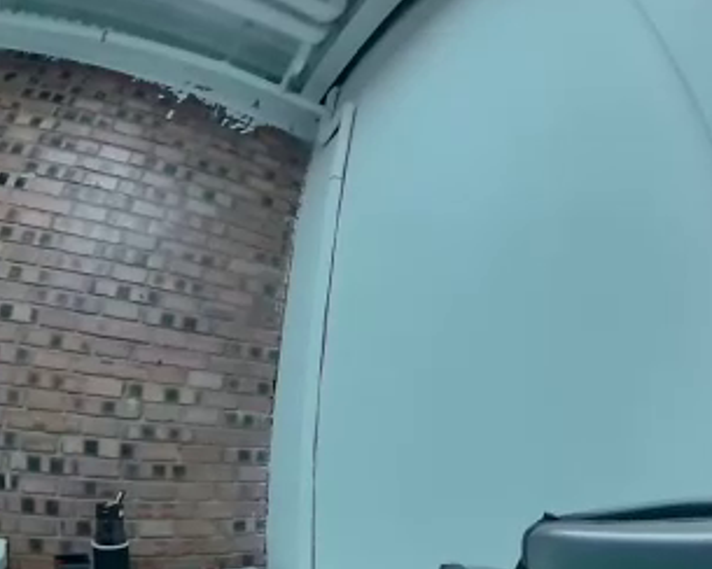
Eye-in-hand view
> For my depth test, please say which of the spot at pixel (500, 176) and the spot at pixel (470, 96) is the farther object.
The spot at pixel (470, 96) is farther.
> Please verify whether the lens is less than 0.8 m from the spot at pixel (365, 532).
Yep
> Estimate the camera's range to the spot at pixel (190, 315).
It's about 1.198 m away.
> Taking depth into account, what's the distance between the spot at pixel (150, 159) and the spot at pixel (351, 178)?
About 0.760 m.
> If I'm looking through this camera, how far away is the spot at pixel (255, 367)?
Looks like 1.245 m.
> Does the gap between the lens and the spot at pixel (351, 178) exceed 0.76 m?
Yep
